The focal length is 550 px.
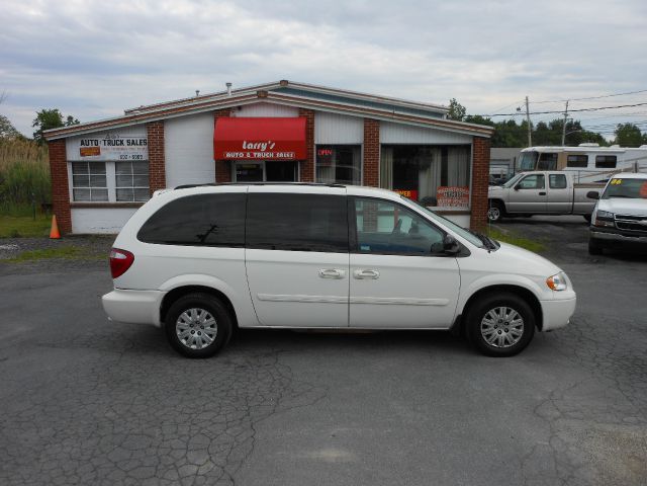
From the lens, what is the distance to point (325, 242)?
18.0 ft

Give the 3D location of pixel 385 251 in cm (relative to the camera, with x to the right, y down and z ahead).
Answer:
(61, 8, 545)

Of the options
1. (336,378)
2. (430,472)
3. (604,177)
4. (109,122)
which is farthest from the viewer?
(604,177)

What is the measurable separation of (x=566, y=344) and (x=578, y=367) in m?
0.69

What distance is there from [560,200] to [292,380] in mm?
16913

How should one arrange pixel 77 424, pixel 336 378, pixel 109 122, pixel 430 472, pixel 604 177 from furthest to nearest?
pixel 604 177
pixel 109 122
pixel 336 378
pixel 77 424
pixel 430 472

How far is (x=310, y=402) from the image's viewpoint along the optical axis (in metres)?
4.49

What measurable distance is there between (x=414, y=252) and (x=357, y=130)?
9.98m

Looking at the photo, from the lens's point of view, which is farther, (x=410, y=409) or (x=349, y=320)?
(x=349, y=320)

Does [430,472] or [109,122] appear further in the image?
[109,122]

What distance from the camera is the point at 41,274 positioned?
10.2 metres

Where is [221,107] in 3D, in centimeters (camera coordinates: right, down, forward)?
(-273, -362, 1480)

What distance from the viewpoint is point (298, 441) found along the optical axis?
152 inches

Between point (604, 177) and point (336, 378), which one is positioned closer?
point (336, 378)

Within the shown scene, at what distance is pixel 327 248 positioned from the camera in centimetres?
545

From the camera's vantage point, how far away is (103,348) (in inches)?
233

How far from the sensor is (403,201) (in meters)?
5.69

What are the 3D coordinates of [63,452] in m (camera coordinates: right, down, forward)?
(-1.76, 1.41, 3.73)

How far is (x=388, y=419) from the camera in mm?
4176

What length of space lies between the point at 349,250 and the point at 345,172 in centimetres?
1006

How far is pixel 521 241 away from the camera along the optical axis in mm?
14250

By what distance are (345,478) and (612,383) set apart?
9.41 feet

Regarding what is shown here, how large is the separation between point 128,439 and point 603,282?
8.26 meters
